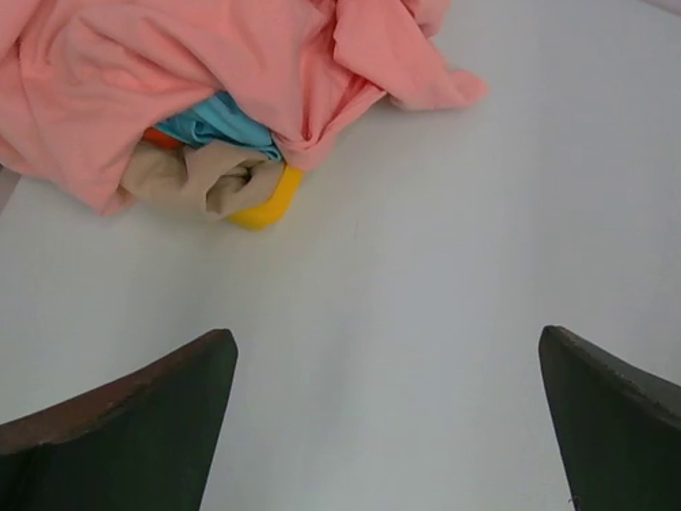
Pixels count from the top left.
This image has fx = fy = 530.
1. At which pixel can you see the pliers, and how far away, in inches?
not in this picture
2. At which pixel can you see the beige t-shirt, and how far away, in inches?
(197, 180), 13.1 inches
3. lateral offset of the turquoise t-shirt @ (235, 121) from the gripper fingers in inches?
left 3.7
